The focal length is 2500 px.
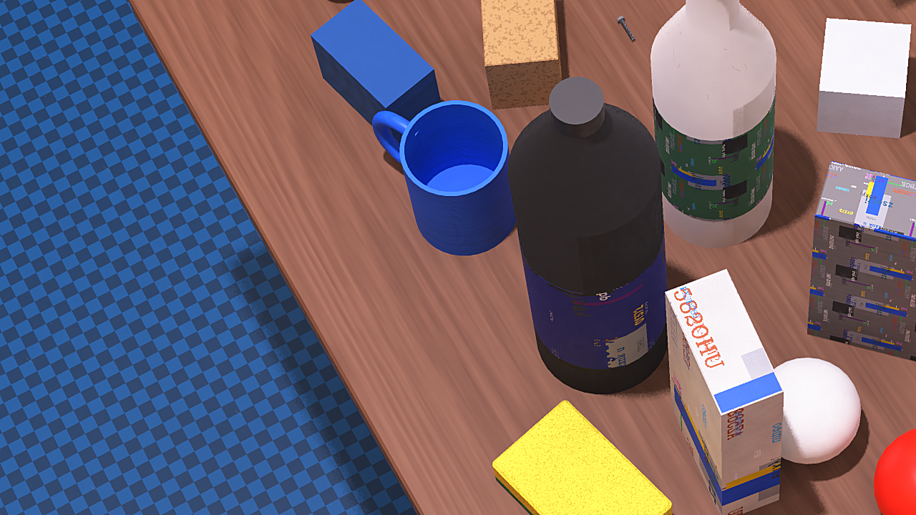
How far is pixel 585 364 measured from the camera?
1.589 meters

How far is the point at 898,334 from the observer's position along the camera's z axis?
62.58 inches

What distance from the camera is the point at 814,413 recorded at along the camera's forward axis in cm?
154.2

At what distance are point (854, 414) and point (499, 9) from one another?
0.371m

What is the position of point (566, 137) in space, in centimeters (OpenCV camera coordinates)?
(6.0, -6.6, 138.1)

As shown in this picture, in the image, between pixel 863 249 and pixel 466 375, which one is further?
pixel 466 375

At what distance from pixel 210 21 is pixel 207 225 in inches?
27.70

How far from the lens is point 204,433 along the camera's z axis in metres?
2.374

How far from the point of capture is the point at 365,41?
169.6 cm

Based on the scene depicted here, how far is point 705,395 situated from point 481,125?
289 millimetres

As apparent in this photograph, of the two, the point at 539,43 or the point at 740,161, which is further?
the point at 539,43

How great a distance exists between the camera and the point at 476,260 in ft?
5.515

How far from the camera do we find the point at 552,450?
5.208ft

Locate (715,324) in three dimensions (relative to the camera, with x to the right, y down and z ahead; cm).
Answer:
(14.9, 3.9, 144.9)

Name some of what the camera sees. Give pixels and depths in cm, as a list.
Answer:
- bolt [625, 26]: 174.5 cm
- ball [816, 410]: 154.2 cm

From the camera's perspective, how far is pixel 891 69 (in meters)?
1.650

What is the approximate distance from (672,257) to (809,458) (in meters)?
0.183
